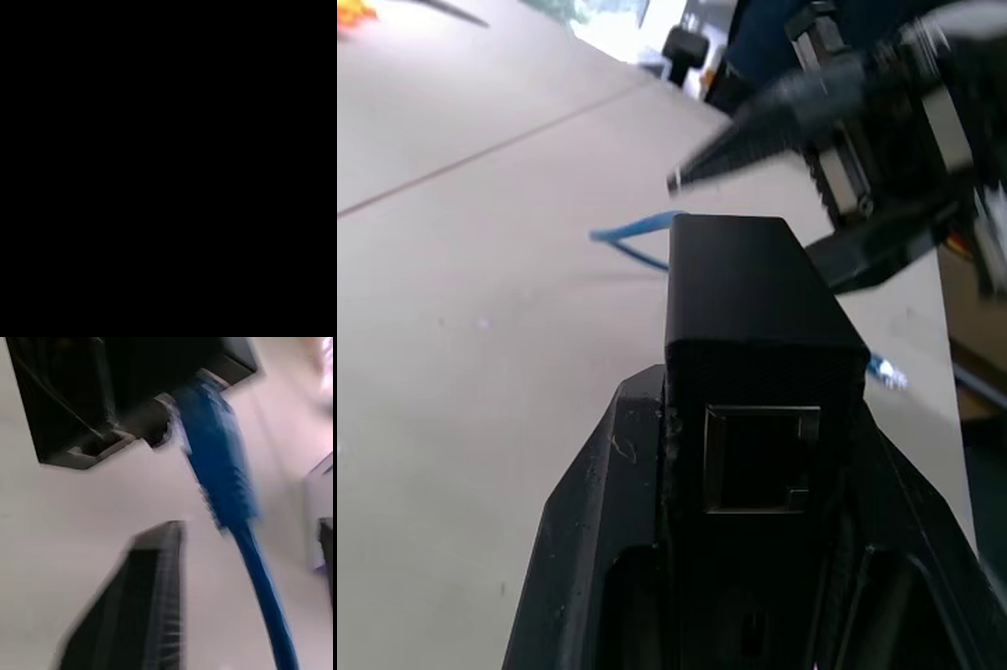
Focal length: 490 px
How much further from the camera does the spot at pixel [146, 346] appear to be than the spot at pixel [103, 662] (meters)? Roughly is fine.
Answer:
0.03 m
is the camera less than 0.1 m away from the spot at pixel [85, 621]
Reply YES or NO.
Answer:
YES
Please report the distance between the lens and the spot at pixel [323, 397]. (in meters) Roughly is fine.
Answer:
0.44 m
So how far away from us is the spot at pixel [217, 420] in this picture (meters)? Roughly is fine.
Answer:
0.09 m
Tell me the distance between the camera and the spot at pixel [144, 564]. (in meters) Roughly is fine.
Answer:
0.08 m
What's the distance from my viewpoint to the spot at pixel [121, 582] (meters)? Roughly is fine.
Answer:
0.08 m
